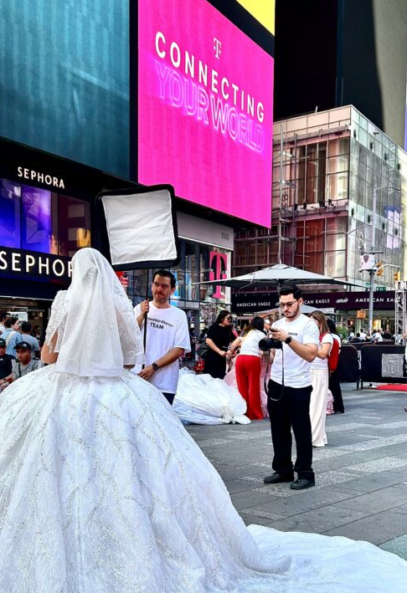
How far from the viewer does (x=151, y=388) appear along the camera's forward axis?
3.67 m

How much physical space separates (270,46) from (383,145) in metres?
16.2

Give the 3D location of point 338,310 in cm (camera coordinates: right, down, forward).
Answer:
(772, 84, 3696)

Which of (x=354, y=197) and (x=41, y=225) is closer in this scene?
(x=41, y=225)

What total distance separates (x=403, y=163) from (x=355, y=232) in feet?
42.8

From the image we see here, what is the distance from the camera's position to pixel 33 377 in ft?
11.5

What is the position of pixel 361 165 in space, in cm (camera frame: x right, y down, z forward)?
(1024, -850, 4267)

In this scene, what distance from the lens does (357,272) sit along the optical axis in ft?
137

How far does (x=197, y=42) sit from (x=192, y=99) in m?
2.57

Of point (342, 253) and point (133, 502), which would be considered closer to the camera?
point (133, 502)

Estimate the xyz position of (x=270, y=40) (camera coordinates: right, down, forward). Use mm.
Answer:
(3389, -13103, 33866)

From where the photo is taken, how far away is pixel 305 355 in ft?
19.4

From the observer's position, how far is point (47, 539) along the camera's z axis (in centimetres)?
290

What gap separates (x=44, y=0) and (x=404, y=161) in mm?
36985

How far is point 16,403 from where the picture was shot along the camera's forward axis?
3.36 metres

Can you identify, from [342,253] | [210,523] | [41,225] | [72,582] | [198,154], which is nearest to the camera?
[72,582]

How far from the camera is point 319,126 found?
42743mm

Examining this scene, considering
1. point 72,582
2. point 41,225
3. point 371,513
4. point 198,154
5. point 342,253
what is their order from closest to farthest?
point 72,582, point 371,513, point 41,225, point 198,154, point 342,253

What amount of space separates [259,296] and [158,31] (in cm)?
1658

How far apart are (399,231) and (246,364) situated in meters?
42.2

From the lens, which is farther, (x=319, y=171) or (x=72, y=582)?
(x=319, y=171)

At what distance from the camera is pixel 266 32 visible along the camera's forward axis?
3363cm

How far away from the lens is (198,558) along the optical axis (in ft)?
10.5
